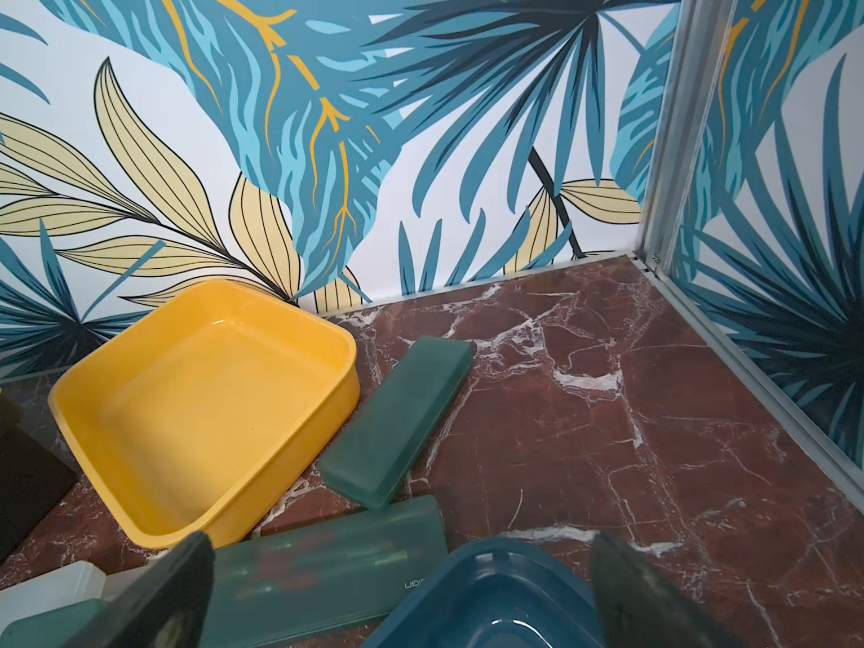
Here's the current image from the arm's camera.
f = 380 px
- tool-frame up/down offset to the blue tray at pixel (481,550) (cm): down 13.0
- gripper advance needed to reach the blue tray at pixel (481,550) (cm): 9.3
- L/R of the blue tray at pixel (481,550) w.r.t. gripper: right
